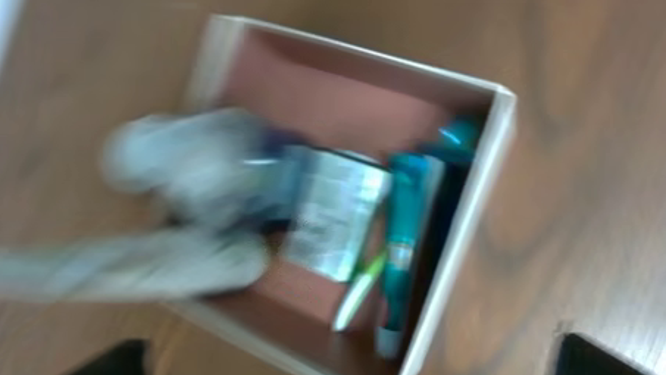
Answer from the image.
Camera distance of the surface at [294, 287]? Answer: 0.386 m
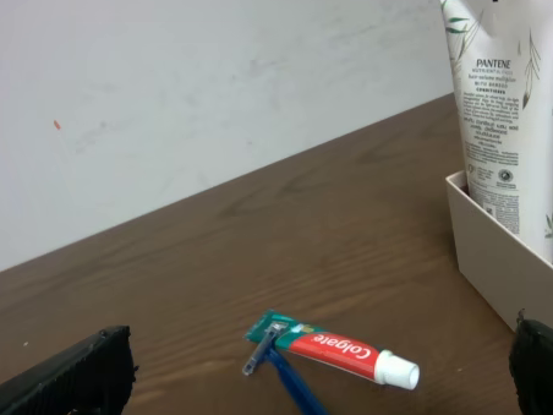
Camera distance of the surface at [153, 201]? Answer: 0.635 m
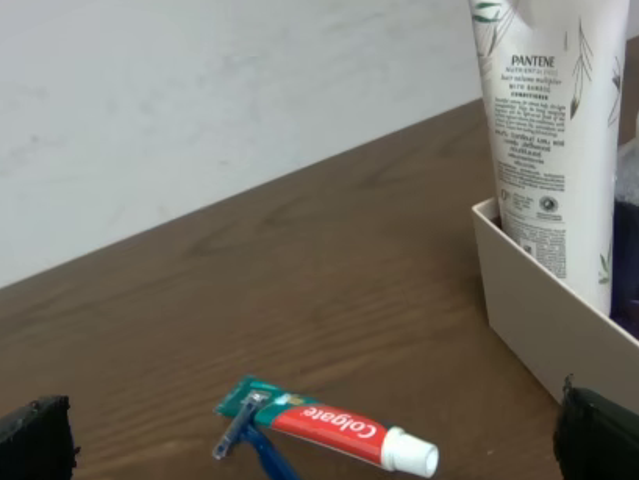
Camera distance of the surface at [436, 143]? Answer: 0.581 m
